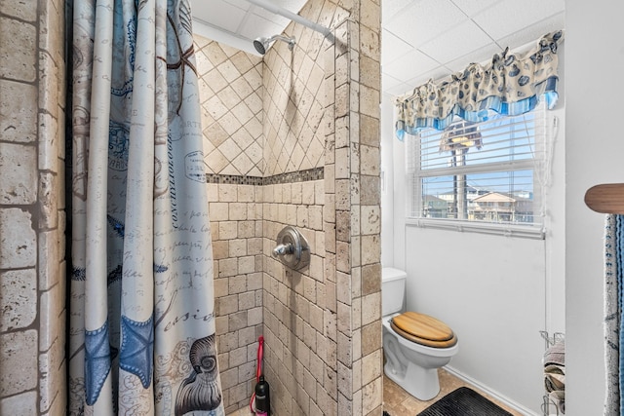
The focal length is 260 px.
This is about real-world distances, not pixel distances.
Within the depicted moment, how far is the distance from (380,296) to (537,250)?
1222 mm

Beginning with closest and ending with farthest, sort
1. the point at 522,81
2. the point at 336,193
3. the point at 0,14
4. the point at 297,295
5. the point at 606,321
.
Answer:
the point at 0,14 → the point at 606,321 → the point at 336,193 → the point at 297,295 → the point at 522,81

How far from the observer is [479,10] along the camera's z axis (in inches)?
51.0

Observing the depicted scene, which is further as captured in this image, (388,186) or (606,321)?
(388,186)

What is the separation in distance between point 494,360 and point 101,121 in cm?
238

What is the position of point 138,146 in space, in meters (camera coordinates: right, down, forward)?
(-0.37, -0.13, 0.55)

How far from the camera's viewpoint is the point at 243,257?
1.50 m

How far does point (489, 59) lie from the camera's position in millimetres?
1719

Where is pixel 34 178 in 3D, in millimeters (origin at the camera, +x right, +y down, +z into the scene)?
(-451, -48, 416)

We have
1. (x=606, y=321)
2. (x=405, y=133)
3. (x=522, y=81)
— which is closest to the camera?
(x=606, y=321)

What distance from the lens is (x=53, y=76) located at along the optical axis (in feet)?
1.49

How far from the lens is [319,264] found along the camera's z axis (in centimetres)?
107

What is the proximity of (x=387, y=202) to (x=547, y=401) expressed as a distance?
160 cm

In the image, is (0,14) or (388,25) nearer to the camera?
(0,14)

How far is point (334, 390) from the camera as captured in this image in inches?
38.8

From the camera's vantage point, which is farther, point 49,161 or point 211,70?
point 211,70

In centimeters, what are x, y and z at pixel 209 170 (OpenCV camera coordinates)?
(-56, -20, 138)

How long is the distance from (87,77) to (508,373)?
97.9 inches

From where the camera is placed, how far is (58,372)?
48 cm

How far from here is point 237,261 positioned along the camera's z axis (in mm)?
1483

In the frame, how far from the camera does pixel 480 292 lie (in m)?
1.79

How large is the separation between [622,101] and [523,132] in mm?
1407

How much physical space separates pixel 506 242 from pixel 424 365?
3.21 feet
